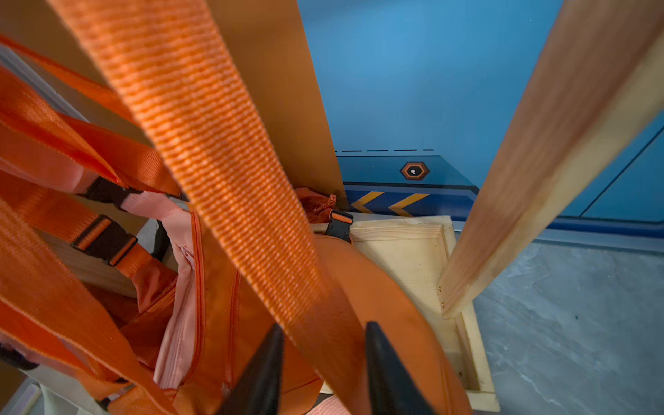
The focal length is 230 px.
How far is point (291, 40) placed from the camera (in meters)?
0.293

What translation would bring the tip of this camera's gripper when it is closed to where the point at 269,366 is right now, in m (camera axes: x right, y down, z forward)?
(-0.018, -0.003, -0.023)

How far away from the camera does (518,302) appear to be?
34.9cm

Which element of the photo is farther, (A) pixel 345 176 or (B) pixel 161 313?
(A) pixel 345 176

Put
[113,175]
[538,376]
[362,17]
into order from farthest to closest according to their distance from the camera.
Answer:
[538,376] > [362,17] > [113,175]

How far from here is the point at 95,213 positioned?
280 millimetres

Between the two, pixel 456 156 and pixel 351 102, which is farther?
pixel 456 156

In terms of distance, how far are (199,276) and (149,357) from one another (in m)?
0.103

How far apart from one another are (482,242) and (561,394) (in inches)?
10.70

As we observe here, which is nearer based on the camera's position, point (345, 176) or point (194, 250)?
point (194, 250)

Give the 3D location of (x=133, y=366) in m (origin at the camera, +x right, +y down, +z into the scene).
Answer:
(-0.111, 0.088, 0.134)

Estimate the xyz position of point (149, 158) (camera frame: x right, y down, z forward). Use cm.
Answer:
(-18.4, -4.3, 24.4)

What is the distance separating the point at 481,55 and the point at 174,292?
1.645 feet

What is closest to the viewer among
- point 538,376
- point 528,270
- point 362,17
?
point 362,17

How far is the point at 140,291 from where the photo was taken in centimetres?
34.5

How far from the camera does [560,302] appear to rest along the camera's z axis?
0.337 meters

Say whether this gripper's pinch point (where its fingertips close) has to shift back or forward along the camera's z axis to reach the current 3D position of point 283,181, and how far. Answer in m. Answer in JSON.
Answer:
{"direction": "back", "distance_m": 0.021}

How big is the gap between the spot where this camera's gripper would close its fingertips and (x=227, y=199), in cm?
6.6

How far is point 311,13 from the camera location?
265 millimetres

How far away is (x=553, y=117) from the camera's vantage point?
0.099 meters

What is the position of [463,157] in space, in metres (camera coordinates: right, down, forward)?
(0.215, -0.065, 0.359)

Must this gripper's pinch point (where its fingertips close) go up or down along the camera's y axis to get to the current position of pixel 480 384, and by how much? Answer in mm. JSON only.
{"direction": "down", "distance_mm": 146}

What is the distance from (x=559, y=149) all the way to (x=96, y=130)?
32.1 centimetres

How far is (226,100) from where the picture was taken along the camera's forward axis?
62 millimetres

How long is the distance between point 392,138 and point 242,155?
33.7 centimetres

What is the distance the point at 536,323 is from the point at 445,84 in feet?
1.100

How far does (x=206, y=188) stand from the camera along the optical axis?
0.060 meters
